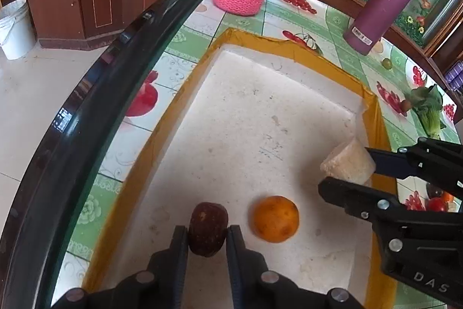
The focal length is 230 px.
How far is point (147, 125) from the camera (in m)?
0.176
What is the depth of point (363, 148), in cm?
12.5
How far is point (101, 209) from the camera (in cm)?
14.5
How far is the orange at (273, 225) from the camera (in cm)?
14.9
